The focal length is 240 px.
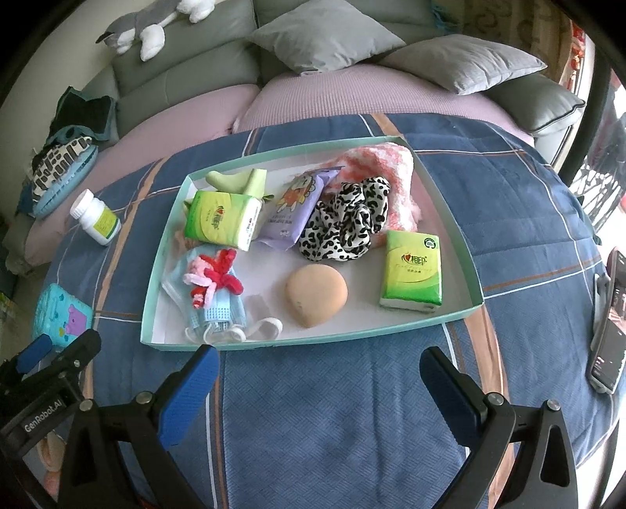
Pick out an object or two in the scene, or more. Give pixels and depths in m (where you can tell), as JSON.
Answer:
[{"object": "purple wipes pack", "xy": [295, 208], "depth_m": 0.203}, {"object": "beige sponge", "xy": [316, 295], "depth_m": 0.182}, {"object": "phone", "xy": [608, 325]}, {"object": "leopard scrunchie", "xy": [344, 225], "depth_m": 0.193}, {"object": "teal-rimmed white tray", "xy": [365, 290], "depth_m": 0.194}, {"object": "pink knit cloth", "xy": [385, 165], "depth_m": 0.192}]

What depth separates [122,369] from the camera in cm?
18.1

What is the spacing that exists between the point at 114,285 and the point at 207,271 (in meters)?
0.197

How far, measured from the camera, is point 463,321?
6.63 inches

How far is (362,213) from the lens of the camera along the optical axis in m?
0.180

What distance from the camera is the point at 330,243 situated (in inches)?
7.46

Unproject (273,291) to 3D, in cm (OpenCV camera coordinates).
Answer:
(-3.8, 1.3, 20.5)

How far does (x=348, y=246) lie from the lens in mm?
188

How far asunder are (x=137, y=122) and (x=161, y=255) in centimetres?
105.9

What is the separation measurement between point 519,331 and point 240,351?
24.4cm

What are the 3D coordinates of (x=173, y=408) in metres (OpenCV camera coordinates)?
(-0.049, 0.045, 0.062)

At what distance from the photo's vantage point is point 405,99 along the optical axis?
387 millimetres

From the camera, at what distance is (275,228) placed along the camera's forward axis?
0.210m

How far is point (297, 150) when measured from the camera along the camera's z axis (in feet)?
0.873

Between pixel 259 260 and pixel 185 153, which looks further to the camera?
pixel 185 153

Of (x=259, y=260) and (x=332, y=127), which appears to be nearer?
(x=259, y=260)

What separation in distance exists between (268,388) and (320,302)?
0.255 feet

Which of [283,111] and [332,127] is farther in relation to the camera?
[283,111]
